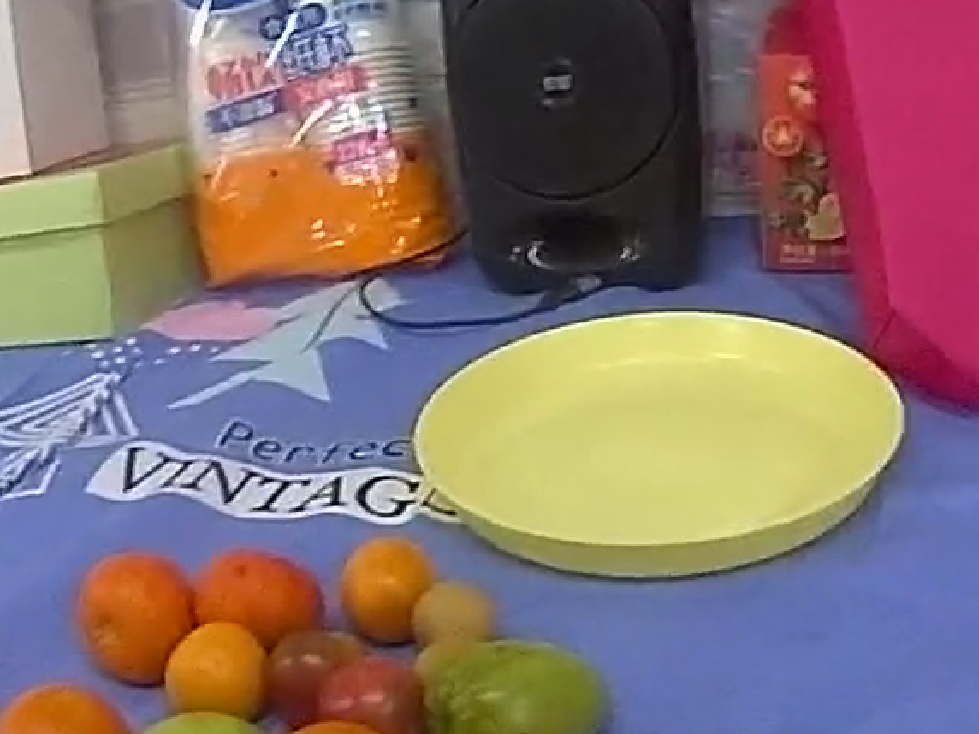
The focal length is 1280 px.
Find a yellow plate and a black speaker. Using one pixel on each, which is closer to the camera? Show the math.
Yellow plate: pixel (647, 438), depth ≈ 50.3 cm
Black speaker: pixel (570, 52), depth ≈ 59.4 cm
Depths: 50.3 < 59.4
Closer to the camera: yellow plate
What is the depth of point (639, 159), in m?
0.613
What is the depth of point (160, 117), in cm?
74.9
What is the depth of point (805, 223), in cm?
63.1
